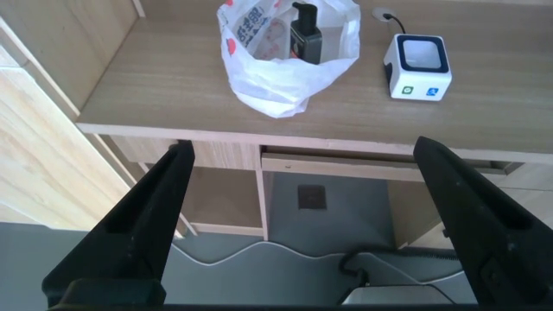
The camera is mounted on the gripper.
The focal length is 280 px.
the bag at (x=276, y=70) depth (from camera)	444 millimeters.
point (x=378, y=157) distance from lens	574 millimeters.
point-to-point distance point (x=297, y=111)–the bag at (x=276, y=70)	86 millimeters.
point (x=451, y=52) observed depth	616 millimeters.
